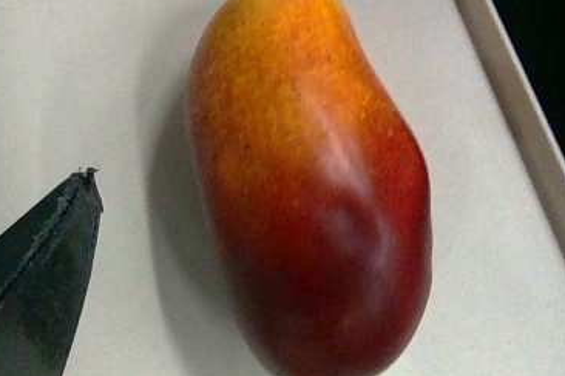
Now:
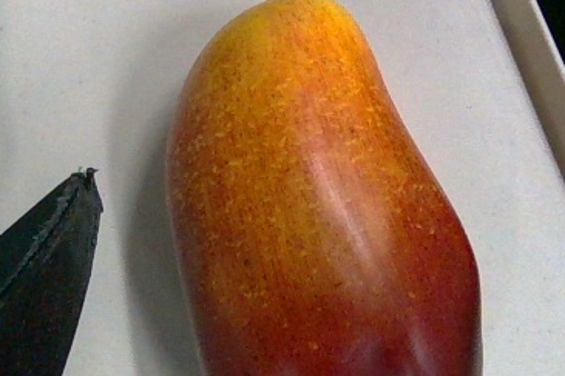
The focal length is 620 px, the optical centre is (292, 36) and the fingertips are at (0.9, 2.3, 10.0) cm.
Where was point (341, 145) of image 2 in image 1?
[320, 68]
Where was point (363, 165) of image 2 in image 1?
[336, 82]
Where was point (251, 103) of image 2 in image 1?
[252, 38]
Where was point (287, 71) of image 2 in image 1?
[280, 17]
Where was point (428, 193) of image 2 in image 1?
[388, 110]
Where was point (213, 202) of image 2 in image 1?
[222, 109]
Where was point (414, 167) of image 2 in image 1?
[377, 90]
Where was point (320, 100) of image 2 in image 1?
[305, 37]
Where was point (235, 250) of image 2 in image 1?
[238, 139]
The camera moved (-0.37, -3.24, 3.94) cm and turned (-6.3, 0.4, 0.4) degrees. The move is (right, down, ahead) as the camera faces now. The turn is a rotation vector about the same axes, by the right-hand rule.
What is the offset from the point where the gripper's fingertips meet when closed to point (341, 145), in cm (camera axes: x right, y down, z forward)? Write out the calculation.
Match in image 1: (320, 68)
Lens distortion: small
Without the rotation = (320, 68) rotated by (6.3, -0.4, -0.4) degrees = (316, 0)
Parallax in y = 0 − 145 = -145 px
Pixels from centre = 0 − 36 = -36 px
Depth = (focal length × move down − pixels from centre × move ahead) ÷ parallax = (620 × (-3.24) − (-36) × 3.94) ÷ (-145) = (-2008.8 − (-141.84)) ÷ (-145) = -1866.96 ÷ (-145) = 12.9 cm
Right of the camera = (x − centre x) × depth ÷ focal length = (341 − 292) × 12.9 ÷ 620 = 1.0 cm
Down from the camera = (y − centre y) × depth ÷ focal length = (145 − 36) × 12.9 ÷ 620 = 2.3 cm
Offset = (right, down, depth) − fingertips = (1.0, 2.3, 12.9) − (0.9, 2.3, 10.0) = (0.1, 0.0, 2.9) cm
Is that point where the fingertips would close? no
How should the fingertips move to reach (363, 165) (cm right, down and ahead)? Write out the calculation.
Match in image 1: (336, 82)
Lens distortion: small
Without the rotation = (336, 82) rotated by (6.3, -0.4, -0.4) degrees = (332, 13)
Parallax in y = 13 − 165 = -152 px
Pixels from centre = 13 − 36 = -23 px
Depth = (focal length × move down − pixels from centre × move ahead) ÷ parallax = (620 × (-3.24) − (-23) × 3.94) ÷ (-152) = (-2008.8 − (-90.62)) ÷ (-152) = -1918.18 ÷ (-152) = 12.6 cm
Right of the camera = (x − centre x) × depth ÷ focal length = (363 − 292) × 12.6 ÷ 620 = 1.4 cm
Down from the camera = (y − centre y) × depth ÷ focal length = (165 − 36) × 12.6 ÷ 620 = 2.6 cm
Offset = (right, down, depth) − fingertips = (1.4, 2.6, 12.6) − (0.9, 2.3, 10.0) = (0.5, 0.3, 2.6) cm
Is that point where the fingertips would close? no
